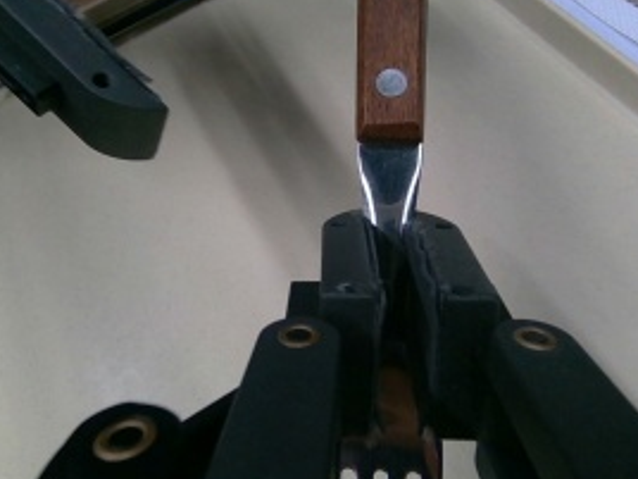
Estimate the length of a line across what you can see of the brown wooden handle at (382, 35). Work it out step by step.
Actual size ≈ 1.0 cm
Edge pixels: (358, 35), (424, 35)
Size in pixels = 424 - 358 = 66 px
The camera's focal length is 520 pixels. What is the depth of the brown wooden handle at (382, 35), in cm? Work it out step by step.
Depth = focal length · actual size / size in pixels = 520 · 1.0 / 66 = 7.9 cm
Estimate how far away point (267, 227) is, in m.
0.190
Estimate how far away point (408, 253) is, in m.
0.089
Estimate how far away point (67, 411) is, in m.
0.173
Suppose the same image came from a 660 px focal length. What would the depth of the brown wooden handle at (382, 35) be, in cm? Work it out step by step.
Depth = focal length · actual size / size in pixels = 660 · 1.0 / 66 = 10.0 cm
